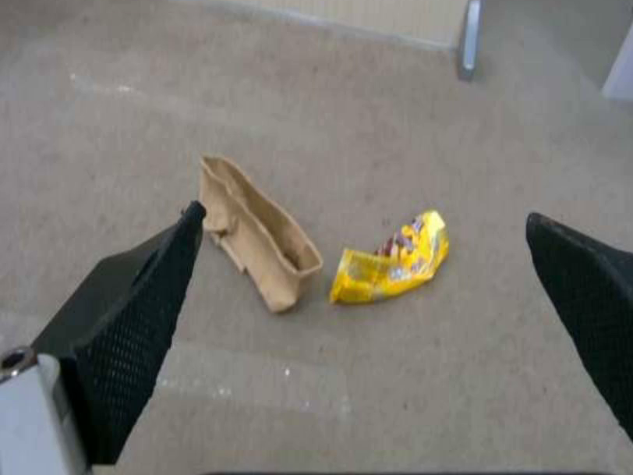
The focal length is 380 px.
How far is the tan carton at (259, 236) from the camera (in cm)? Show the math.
Real size ≈ 20.4 cm
Opposite edges: (200, 163), (302, 289)
Size in the image = √((302 − 200)² + (289 − 163)²) = 162 px
Depth = focal length × real size / size in the image = 380 × 20.4 / 162 = 47.9 cm
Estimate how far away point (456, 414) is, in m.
0.426
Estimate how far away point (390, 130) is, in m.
0.767
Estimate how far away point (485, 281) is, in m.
0.554
